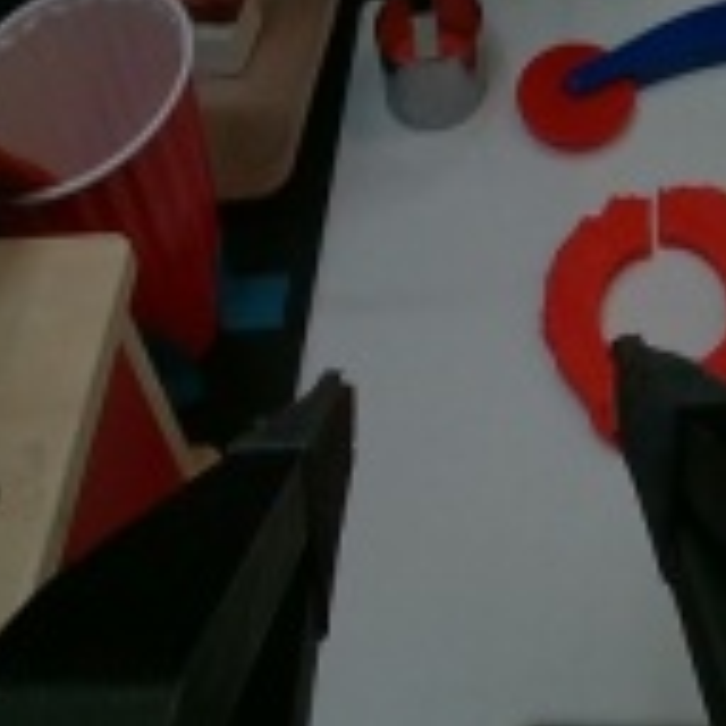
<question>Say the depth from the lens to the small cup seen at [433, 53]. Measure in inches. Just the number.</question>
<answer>18.1</answer>
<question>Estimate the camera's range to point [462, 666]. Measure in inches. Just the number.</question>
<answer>13.6</answer>
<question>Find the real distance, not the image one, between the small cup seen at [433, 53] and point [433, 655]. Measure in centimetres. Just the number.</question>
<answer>23.4</answer>
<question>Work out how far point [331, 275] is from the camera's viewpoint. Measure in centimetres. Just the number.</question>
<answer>45.3</answer>
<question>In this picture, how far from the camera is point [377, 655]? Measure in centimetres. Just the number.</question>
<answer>35.5</answer>
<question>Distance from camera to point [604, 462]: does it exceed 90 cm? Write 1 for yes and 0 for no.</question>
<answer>0</answer>
